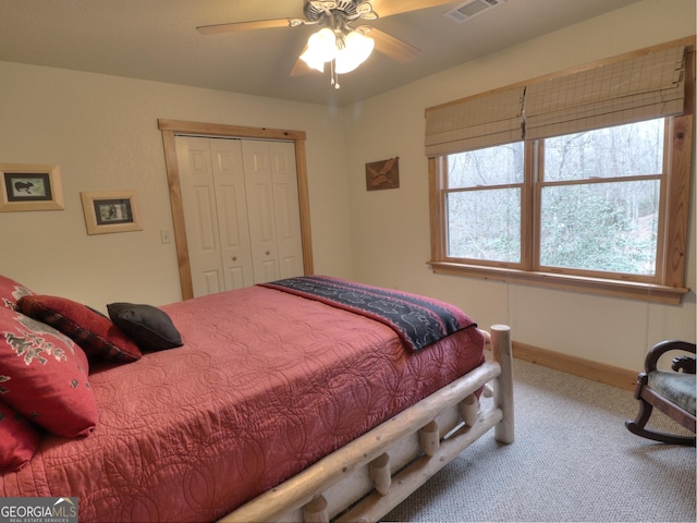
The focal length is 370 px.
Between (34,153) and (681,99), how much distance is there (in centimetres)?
410

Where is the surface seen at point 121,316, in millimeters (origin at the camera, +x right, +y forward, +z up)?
(-896, 1450, -217)

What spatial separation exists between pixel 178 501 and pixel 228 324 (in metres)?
0.91

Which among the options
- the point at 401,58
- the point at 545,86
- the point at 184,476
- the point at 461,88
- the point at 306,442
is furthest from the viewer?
the point at 461,88

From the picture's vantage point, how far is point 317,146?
4047 mm

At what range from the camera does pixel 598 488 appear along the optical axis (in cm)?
166

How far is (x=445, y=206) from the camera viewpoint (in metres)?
3.46

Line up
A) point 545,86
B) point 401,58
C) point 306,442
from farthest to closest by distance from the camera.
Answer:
point 545,86, point 401,58, point 306,442

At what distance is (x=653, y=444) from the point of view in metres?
1.92

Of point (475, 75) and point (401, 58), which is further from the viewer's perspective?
point (475, 75)

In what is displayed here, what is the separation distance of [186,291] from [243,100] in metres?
1.86

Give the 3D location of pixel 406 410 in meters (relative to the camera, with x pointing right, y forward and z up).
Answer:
(0.24, 1.53, -0.62)

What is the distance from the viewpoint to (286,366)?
1.32m

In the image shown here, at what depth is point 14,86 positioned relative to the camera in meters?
2.50

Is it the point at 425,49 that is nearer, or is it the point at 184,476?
the point at 184,476

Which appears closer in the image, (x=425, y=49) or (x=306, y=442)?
(x=306, y=442)

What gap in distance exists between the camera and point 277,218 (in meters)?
3.83

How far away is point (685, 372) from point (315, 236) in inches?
125

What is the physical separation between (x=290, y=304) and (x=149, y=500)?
1.22 meters

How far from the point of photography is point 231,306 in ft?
7.07

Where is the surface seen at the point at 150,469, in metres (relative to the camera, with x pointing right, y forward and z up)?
(-0.53, 0.98, -0.55)

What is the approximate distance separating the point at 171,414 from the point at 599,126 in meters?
2.81

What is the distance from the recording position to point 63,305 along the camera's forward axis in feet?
4.35
